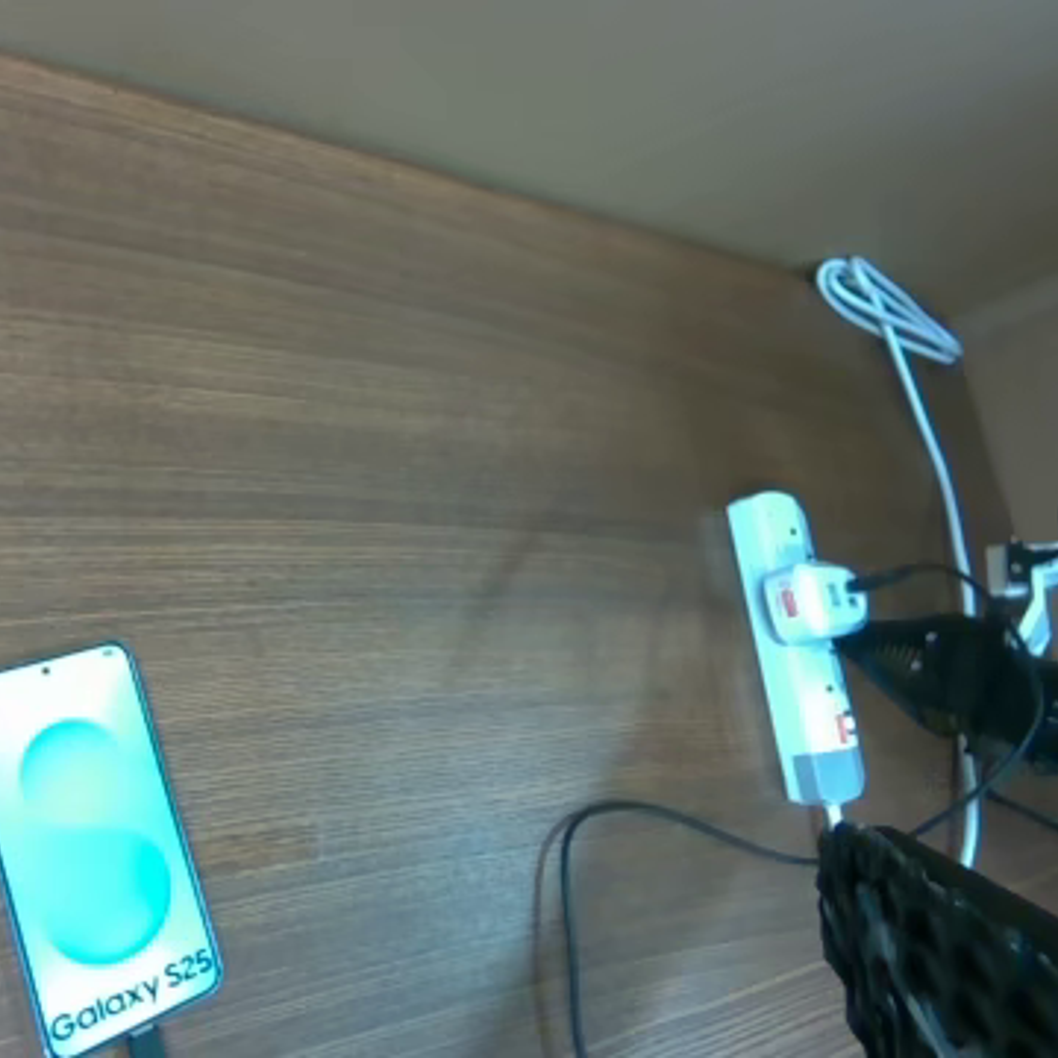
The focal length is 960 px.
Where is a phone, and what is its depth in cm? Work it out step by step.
Pixel: (110, 915)
Edges: (2, 873), (177, 823)
Span in pixels = √((177 − 2)² + (873 − 823)²) = 182 px
True span ≈ 6.7 cm
Depth = focal length × true span / span in pixels = 960 × 6.7 / 182 = 35.3 cm
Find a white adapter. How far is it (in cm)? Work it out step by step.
Pixel: (800, 674)
Edges: (776, 492), (839, 804)
Span in pixels = √((839 − 776)² + (804 − 492)²) = 318 px
True span ≈ 20.5 cm
Depth = focal length × true span / span in pixels = 960 × 20.5 / 318 = 61.9 cm
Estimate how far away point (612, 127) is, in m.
0.587
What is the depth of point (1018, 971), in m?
0.071
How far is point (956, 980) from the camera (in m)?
0.079
